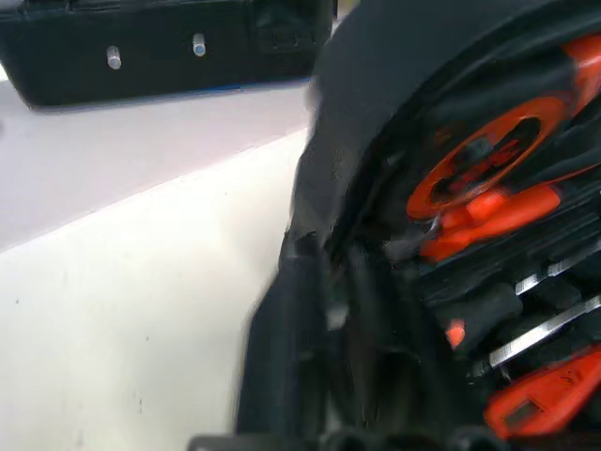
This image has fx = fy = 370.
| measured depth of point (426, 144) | 6.6cm |
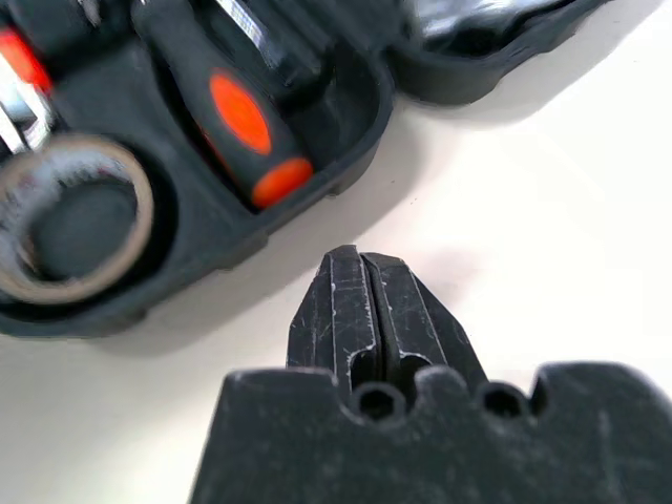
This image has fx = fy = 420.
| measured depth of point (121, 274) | 12.2cm |
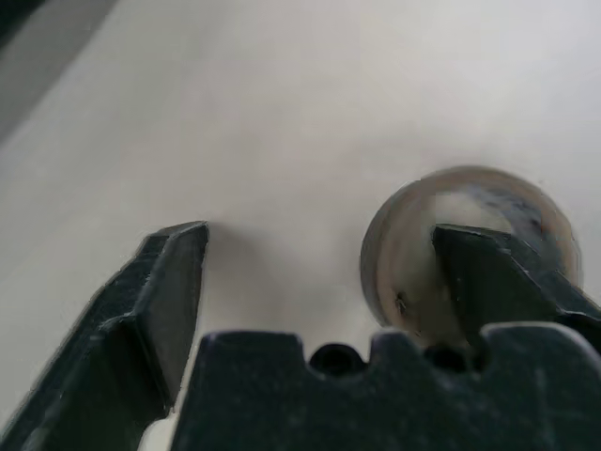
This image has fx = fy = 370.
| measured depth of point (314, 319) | 10.5cm |
